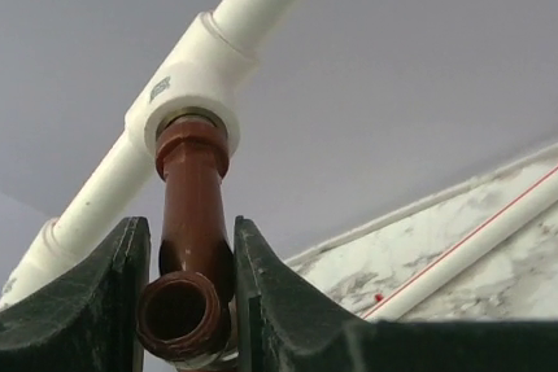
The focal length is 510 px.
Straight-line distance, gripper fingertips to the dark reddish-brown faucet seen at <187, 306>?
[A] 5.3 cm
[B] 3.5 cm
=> [B]
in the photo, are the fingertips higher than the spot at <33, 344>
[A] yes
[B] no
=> [A]
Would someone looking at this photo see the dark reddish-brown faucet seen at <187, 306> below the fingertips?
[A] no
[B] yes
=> [B]
